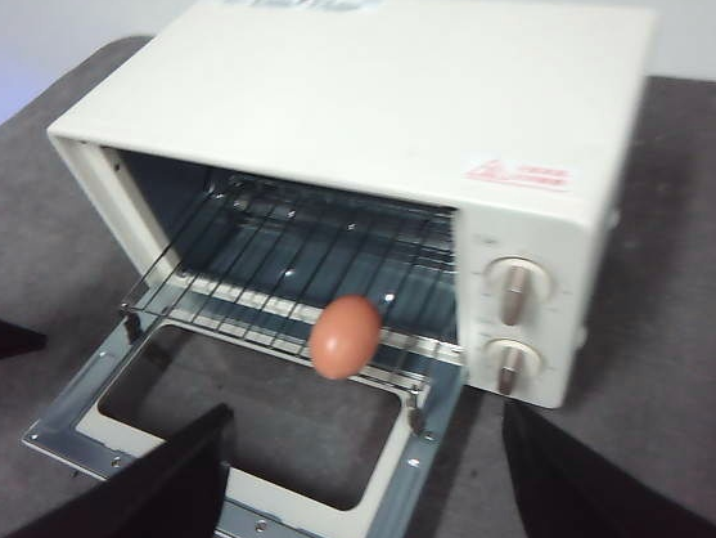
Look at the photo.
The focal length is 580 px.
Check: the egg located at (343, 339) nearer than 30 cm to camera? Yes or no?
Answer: no
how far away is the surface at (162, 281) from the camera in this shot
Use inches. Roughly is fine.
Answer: 20 in
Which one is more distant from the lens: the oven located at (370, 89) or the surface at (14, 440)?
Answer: the surface at (14, 440)
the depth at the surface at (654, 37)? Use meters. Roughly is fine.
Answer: 0.36 m
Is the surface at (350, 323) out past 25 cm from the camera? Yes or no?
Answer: yes
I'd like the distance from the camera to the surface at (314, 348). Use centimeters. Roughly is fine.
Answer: 38 cm
